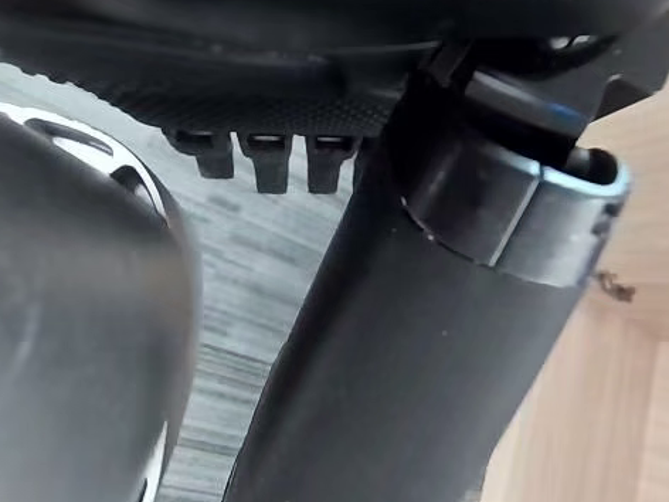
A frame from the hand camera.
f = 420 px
(1) The point at (227, 271) is how far from the point at (244, 325)?
1: 3.3 in
2: 1.8 in
3: 1.0 in
4: 0.6 in
Solution: 1
(2) What's nearer the camera in this picture, the point at (87, 88) or the point at (118, 394)?
1: the point at (87, 88)
2: the point at (118, 394)
Solution: 1
(3) I'd like the distance from the camera to the point at (417, 274).
1: 7.5 in
2: 3.0 in
3: 4.8 in
4: 1.9 in
Solution: 4
